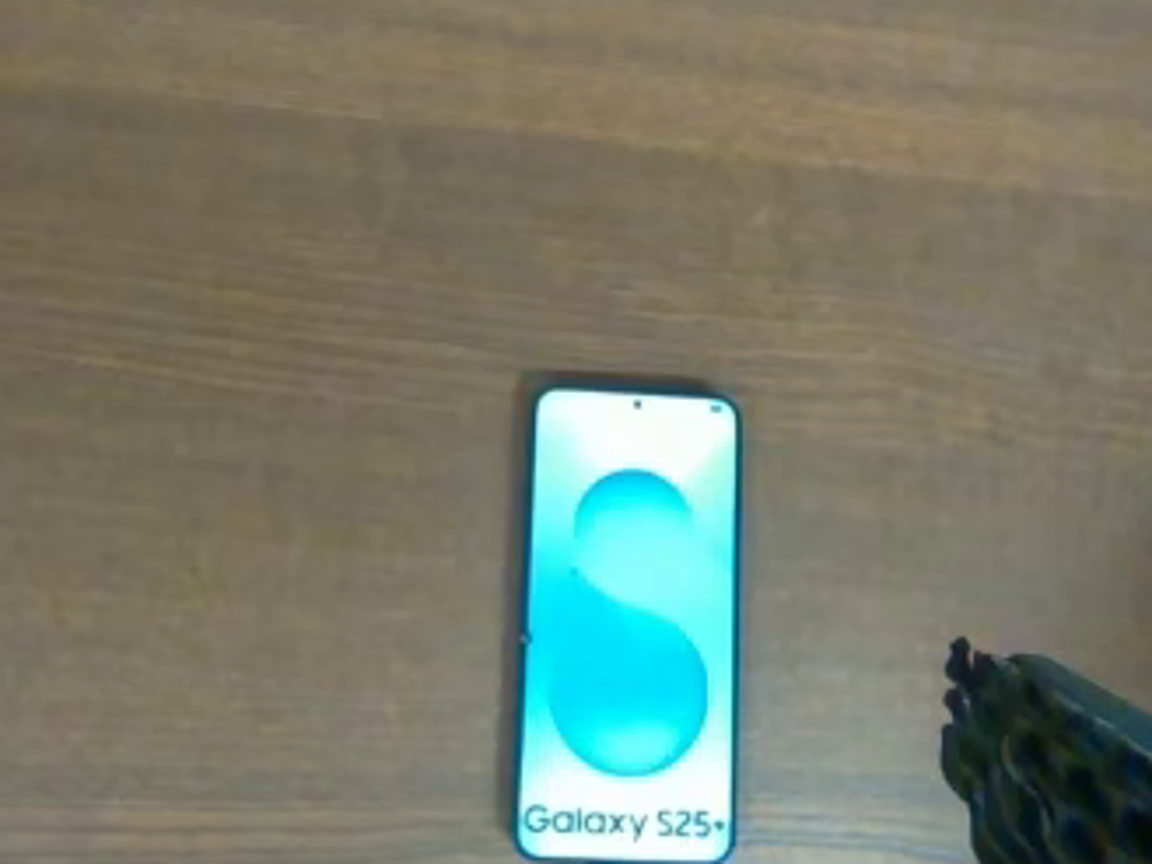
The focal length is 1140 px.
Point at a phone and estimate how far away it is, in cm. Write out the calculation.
Location: (639, 445)
Endpoints: (624, 862), (632, 387)
Size in pixels = √((632 − 624)² + (862 − 387)²) = 475 px
True size ≈ 15.9 cm
Depth = focal length × true size ÷ size in pixels = 1140 × 15.9 ÷ 475 = 38.2 cm
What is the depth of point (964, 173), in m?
0.448
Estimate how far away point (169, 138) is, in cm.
41.5
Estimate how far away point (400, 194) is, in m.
0.420
